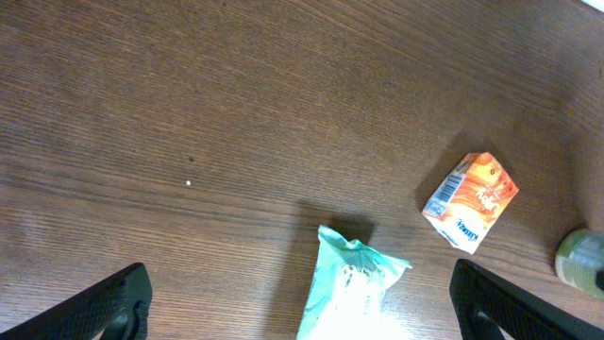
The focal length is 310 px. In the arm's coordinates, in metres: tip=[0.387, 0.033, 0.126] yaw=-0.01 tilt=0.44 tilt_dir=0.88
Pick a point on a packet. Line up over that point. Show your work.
Packet: pixel (473, 196)
Where the gripper would land: (248, 194)
Gap right in the picture ≈ 0.185 m
Gap up in the picture ≈ -0.006 m
Picture right, in the arm's axes = (cos(yaw), sin(yaw)) = (cos(-0.01), sin(-0.01)) = (1.000, -0.010)
Picture up, in the arm's axes = (-sin(yaw), cos(yaw)) = (0.010, 1.000)
Move = gap right × picture right + gap up × picture up = 0.185 × (1.000, -0.010) + (-0.006) × (0.010, 1.000) = (0.185, -0.008) m
New position = tip + move = (0.387, 0.033) + (0.185, -0.008) = (0.572, 0.025) m
Length of the move = √(0.185² + (-0.008)²) = 0.185 m
Lined up before moving (within 0.02 m)? 0.185 ≥ 0.02, so no
